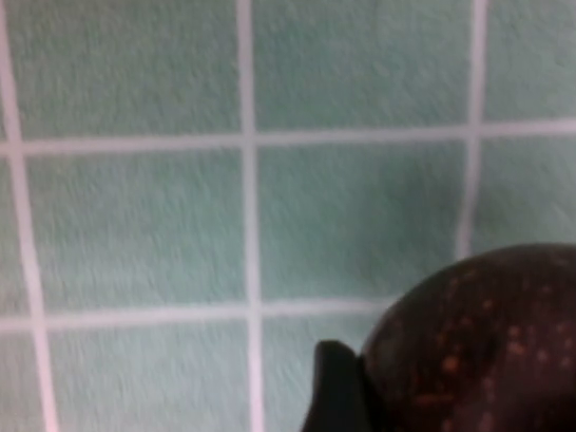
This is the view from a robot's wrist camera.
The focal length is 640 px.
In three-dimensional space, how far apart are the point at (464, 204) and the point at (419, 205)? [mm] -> approximately 11 mm
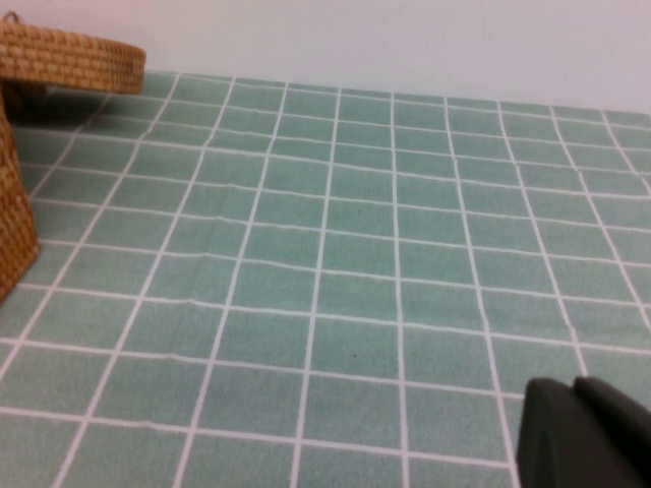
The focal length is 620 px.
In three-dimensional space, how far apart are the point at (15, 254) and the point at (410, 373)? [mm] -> approximately 225 mm
